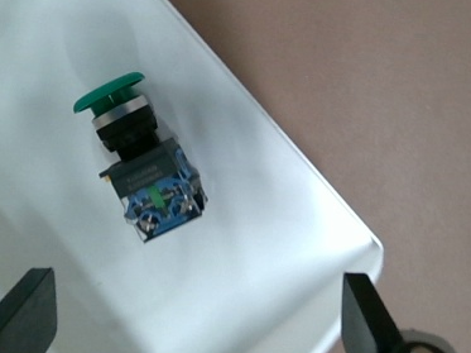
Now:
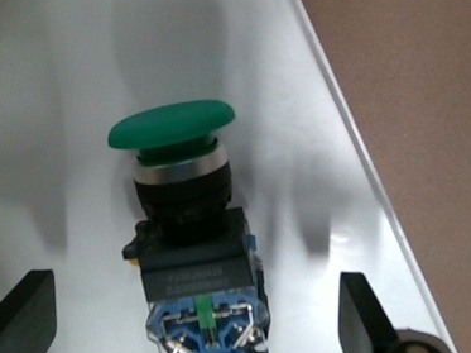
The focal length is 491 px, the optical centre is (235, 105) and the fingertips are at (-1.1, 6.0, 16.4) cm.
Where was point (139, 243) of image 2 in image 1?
[110, 167]
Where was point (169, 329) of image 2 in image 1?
[139, 214]
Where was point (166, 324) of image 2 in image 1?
[135, 211]
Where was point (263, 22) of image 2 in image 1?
[153, 21]
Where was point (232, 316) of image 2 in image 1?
[174, 196]
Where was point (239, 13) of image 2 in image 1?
[137, 20]
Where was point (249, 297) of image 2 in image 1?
[178, 180]
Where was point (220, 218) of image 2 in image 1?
[150, 137]
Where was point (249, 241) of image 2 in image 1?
[172, 147]
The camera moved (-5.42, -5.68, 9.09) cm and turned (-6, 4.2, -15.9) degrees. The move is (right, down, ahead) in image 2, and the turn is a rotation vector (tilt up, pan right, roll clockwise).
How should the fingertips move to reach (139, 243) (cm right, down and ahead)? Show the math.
Match in image 1: (110, 167)
Lens distortion: small
Corrected for the turn = (110, 167) rotated by (6, -4.2, 15.9) degrees = (66, 74)
Disparity in y = 74 - 243 = -169 px
Pixels from centre = 74 - 105 = -31 px
Depth = (focal length * move down - pixels from centre * move ahead) / disparity = (491 * (-5.68) - (-31) * 9.09) / (-169) = (-2788.88 - (-281.79)) / (-169) = -2507.09 / (-169) = 14.8 cm
Right of the camera = (x - centre x) * depth / focal length = (139 - 235) * 14.8 / 491 = -2.9 cm
Down from the camera = (y - centre y) * depth / focal length = (243 - 105) * 14.8 / 491 = 4.2 cm
From the fingertips = (right, down, depth) - fingertips = (-2.9, 4.2, 14.8) - (-1.1, 6.0, 16.4) = (-1.8, -1.8, -1.6) cm
Between the fingers? no
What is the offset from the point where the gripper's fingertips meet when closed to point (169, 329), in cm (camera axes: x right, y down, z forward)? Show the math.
Match in image 1: (139, 214)
Lens distortion: small
Corrected for the turn = (139, 214) rotated by (6, -4.2, 15.9) degrees = (84, 128)
Disparity in y = 128 - 329 = -201 px
Pixels from centre = 128 - 105 = 23 px
Depth = (focal length * move down - pixels from centre * move ahead) / disparity = (491 * (-5.68) - 23 * 9.09) / (-201) = (-2788.88 - 209.07) / (-201) = -2997.95 / (-201) = 14.9 cm
Right of the camera = (x - centre x) * depth / focal length = (169 - 235) * 14.9 / 491 = -2.0 cm
Down from the camera = (y - centre y) * depth / focal length = (329 - 105) * 14.9 / 491 = 6.8 cm
From the fingertips = (right, down, depth) - fingertips = (-2.0, 6.8, 14.9) - (-1.1, 6.0, 16.4) = (-0.9, 0.8, -1.5) cm
Between the fingers? yes
